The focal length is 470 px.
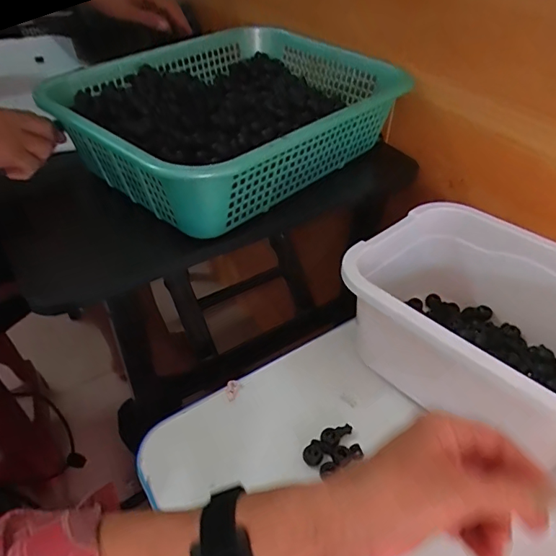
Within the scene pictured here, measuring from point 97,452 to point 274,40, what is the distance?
1045 millimetres

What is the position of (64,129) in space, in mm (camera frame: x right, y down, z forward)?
(-269, -187, 591)

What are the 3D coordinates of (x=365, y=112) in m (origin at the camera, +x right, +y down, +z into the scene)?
(0.102, -0.193, 0.549)

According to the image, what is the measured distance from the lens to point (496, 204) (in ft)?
1.901

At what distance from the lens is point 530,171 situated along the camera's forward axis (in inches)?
21.51

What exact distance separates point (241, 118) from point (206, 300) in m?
0.241

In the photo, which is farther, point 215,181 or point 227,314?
point 227,314

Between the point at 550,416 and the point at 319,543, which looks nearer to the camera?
the point at 319,543

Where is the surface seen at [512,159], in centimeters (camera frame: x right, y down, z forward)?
(27.9, -14.1, 55.8)

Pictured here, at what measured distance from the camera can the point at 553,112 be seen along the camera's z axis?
1.673 feet

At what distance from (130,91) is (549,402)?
1.857 ft

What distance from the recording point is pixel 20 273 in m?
0.736

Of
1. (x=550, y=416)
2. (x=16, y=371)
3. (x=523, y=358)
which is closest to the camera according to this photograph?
(x=550, y=416)

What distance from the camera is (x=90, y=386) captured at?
1258mm

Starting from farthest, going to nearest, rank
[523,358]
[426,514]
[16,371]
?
1. [16,371]
2. [523,358]
3. [426,514]

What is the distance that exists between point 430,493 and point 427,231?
1.078 ft

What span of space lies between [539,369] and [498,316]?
3.26 inches

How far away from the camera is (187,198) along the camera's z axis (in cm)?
43.1

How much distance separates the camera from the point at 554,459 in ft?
1.271

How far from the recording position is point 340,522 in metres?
0.252

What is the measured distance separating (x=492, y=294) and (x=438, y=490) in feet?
1.077

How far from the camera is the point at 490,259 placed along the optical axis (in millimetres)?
511

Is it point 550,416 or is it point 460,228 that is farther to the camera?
point 460,228
